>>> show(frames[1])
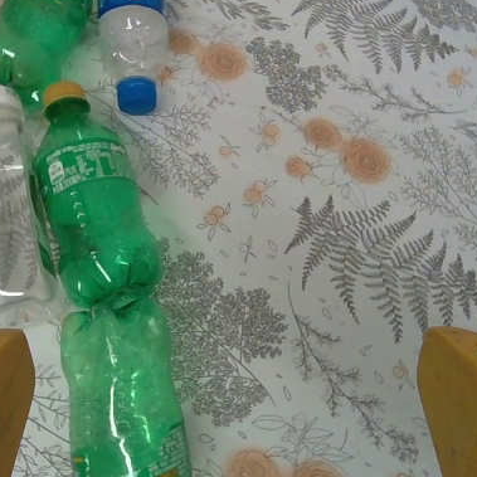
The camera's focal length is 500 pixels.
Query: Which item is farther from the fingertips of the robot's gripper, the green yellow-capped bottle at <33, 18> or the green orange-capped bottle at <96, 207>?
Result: green yellow-capped bottle
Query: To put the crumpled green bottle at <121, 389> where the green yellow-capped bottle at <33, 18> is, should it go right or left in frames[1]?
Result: left
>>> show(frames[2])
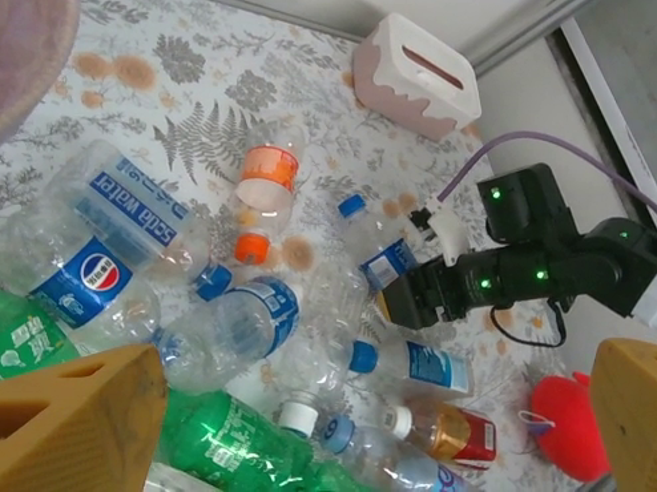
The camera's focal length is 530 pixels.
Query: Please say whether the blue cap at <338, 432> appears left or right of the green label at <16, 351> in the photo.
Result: right
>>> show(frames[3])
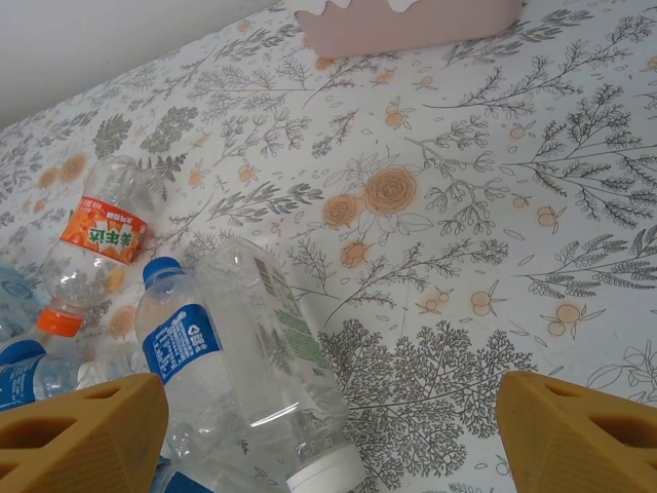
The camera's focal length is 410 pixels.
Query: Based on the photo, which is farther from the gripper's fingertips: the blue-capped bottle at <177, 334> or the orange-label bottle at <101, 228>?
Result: orange-label bottle
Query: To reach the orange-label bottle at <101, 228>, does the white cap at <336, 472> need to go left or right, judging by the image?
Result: left
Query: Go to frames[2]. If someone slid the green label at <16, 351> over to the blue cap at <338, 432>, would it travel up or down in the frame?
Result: down
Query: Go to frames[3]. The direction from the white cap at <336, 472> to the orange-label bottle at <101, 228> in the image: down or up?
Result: up
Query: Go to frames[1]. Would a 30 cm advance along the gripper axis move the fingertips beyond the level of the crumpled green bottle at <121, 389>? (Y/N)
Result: Y.
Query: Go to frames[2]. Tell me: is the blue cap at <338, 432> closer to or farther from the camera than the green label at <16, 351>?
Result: farther
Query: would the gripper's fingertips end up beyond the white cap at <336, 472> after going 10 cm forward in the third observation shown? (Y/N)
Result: Y.
